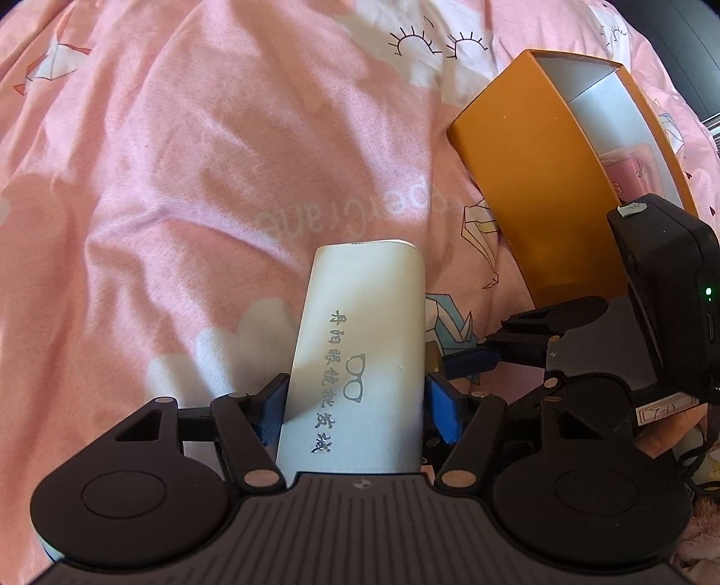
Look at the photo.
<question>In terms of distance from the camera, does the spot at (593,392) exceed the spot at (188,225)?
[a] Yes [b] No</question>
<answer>b</answer>
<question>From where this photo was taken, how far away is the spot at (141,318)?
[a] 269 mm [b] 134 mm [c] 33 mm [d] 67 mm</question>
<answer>b</answer>
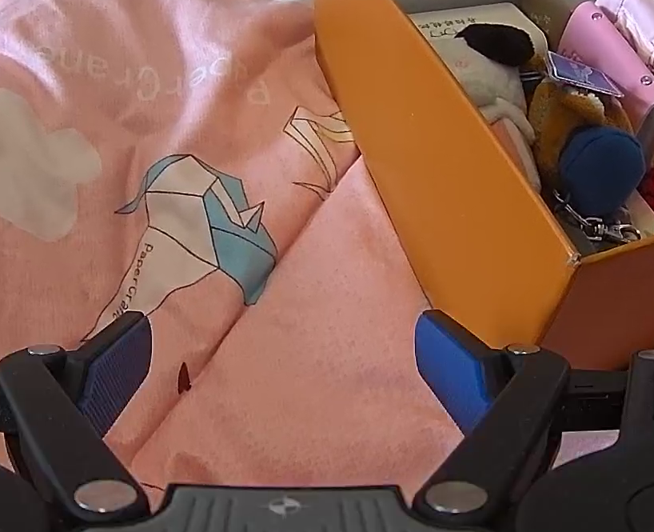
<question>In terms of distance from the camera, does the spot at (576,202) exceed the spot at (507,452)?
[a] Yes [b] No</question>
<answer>a</answer>
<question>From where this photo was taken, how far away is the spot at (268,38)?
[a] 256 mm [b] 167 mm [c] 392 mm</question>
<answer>c</answer>
